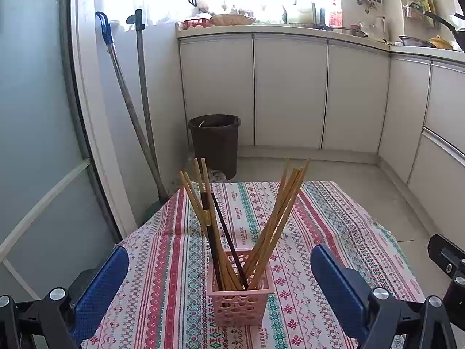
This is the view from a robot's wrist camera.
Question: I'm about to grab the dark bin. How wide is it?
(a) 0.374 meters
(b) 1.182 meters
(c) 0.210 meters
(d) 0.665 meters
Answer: (c)

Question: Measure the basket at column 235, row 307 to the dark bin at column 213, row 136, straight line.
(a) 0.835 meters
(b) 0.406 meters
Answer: (a)

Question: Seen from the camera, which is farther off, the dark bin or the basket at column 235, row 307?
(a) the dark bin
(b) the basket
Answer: (a)

